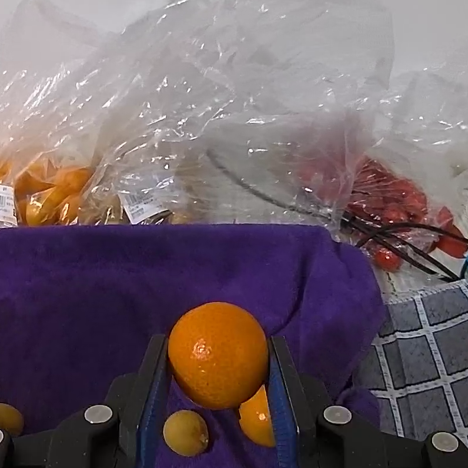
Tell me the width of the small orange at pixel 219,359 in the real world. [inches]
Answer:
1.2
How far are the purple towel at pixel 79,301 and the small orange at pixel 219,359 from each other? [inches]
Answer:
7.4
